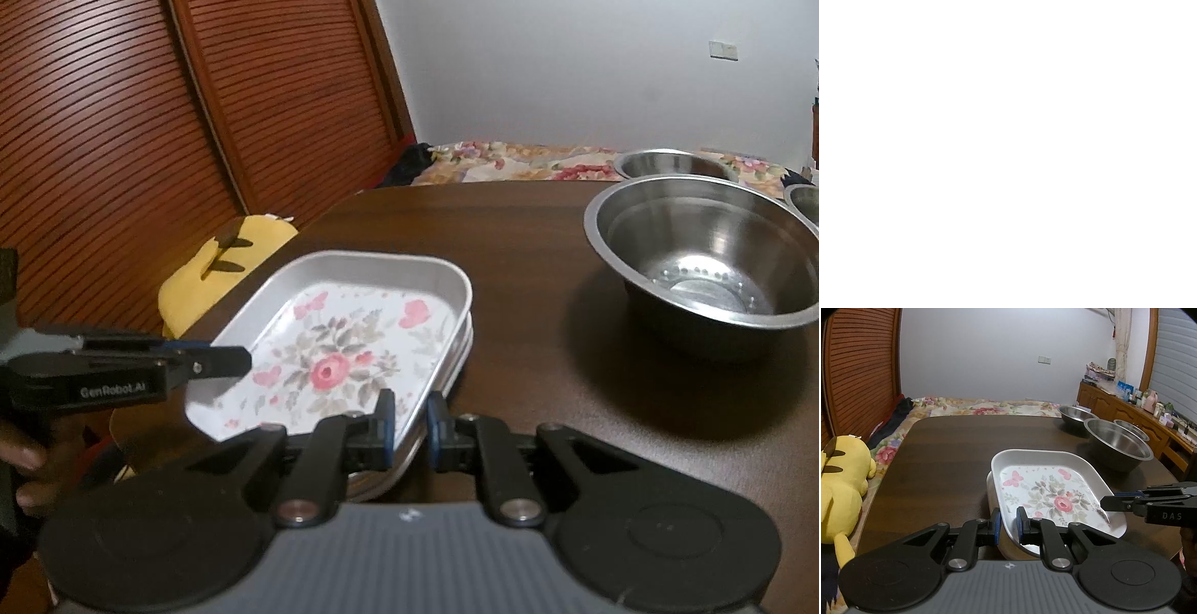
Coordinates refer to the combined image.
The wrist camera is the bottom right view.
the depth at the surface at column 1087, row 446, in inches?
15.0 inches.
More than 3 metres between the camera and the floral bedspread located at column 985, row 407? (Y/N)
N.
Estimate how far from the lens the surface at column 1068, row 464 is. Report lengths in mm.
238 millimetres.
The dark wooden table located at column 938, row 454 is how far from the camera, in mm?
294 millimetres.
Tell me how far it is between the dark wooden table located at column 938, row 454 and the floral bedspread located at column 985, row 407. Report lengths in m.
1.094 metres.
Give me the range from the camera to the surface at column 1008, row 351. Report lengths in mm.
1723 millimetres.
